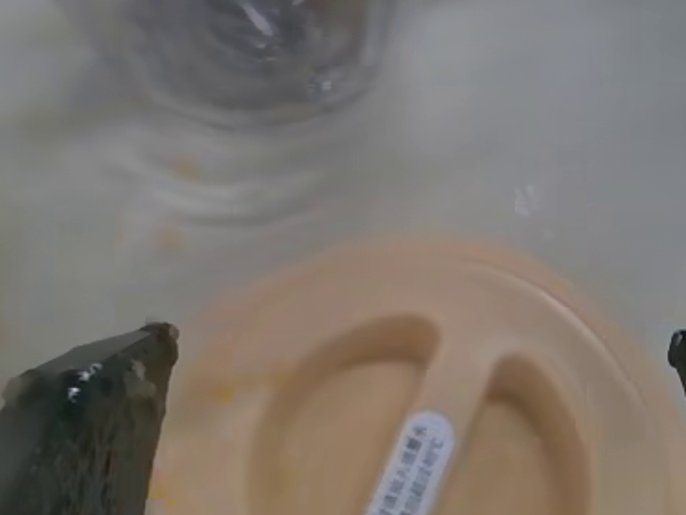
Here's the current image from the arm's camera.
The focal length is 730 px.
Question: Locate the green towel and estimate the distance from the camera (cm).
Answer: Not in view.

